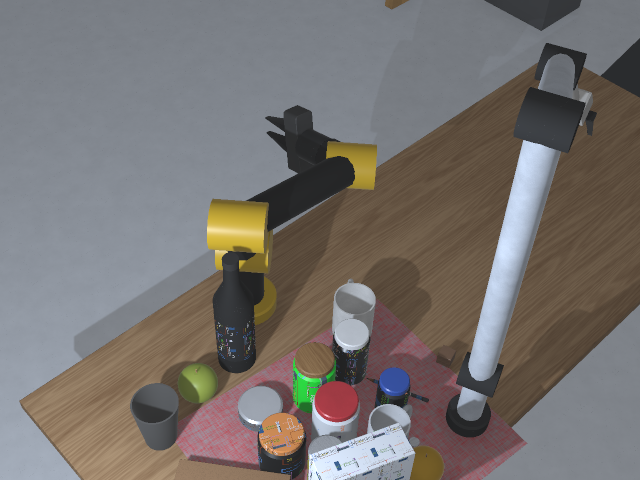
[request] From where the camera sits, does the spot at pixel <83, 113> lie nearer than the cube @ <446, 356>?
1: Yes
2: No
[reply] 2: No
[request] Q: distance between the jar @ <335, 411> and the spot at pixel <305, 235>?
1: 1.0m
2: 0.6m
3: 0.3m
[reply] 2: 0.6m
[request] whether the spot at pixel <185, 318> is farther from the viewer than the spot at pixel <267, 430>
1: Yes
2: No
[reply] 1: Yes
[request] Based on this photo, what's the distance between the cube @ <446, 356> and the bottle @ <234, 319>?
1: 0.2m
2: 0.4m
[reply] 2: 0.4m
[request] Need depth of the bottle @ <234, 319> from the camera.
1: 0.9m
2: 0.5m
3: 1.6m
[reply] 3: 1.6m
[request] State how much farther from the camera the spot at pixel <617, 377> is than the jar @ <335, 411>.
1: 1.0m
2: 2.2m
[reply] 1: 1.0m
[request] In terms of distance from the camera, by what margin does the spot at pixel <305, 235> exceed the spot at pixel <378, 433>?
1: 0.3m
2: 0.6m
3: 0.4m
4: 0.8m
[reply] 2: 0.6m
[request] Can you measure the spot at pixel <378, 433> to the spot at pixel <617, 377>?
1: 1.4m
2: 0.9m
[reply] 1: 1.4m
